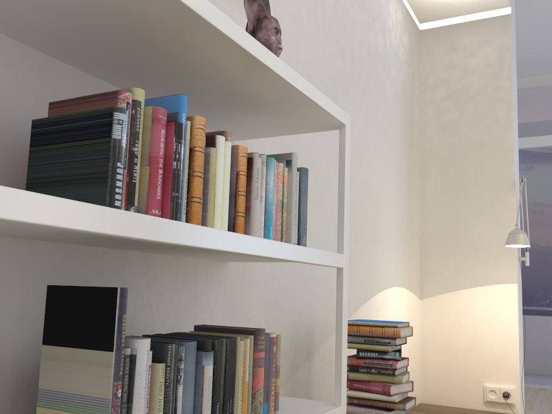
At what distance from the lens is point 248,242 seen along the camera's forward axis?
1.29 metres

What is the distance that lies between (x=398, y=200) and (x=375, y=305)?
0.89 metres

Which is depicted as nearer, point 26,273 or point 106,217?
point 106,217

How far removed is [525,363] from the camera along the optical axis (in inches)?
291

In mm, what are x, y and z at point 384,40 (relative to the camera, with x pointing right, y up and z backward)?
(735, 1126, -3891)

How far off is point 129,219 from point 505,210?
153 inches

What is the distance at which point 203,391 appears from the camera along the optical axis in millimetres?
1199

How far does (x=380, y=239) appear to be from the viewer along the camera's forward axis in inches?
143

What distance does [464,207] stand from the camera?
4.43 m

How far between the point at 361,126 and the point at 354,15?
65 cm

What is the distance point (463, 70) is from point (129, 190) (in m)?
4.11

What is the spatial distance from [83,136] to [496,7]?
4.31 metres

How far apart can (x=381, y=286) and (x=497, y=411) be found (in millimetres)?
1429

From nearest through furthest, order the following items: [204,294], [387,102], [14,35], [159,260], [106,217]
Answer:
1. [106,217]
2. [14,35]
3. [159,260]
4. [204,294]
5. [387,102]

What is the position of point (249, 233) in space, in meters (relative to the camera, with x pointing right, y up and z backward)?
(-0.06, -0.06, -1.40)

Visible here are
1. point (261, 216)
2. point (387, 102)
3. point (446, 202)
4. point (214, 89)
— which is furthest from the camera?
point (446, 202)

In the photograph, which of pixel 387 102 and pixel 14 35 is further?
pixel 387 102

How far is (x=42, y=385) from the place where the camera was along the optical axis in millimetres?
1072

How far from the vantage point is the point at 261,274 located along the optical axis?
7.44 feet

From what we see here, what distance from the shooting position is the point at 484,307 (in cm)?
426

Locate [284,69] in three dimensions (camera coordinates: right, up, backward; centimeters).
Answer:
(2, 35, -148)

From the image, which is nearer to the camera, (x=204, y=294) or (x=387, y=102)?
(x=204, y=294)

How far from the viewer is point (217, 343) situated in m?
1.26
